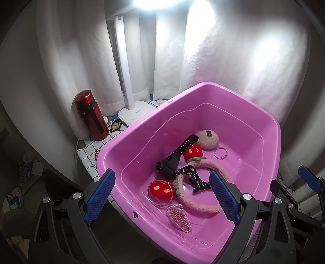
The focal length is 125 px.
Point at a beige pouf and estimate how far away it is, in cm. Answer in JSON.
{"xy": [208, 140], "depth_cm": 37.0}
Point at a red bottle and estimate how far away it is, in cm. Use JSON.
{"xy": [91, 115], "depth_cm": 33.1}
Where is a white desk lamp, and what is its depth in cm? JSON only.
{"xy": [134, 114], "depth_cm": 48.0}
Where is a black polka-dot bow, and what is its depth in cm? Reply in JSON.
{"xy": [194, 176], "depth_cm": 30.0}
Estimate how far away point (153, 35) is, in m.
0.380
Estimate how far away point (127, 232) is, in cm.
71.5
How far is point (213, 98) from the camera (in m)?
0.334
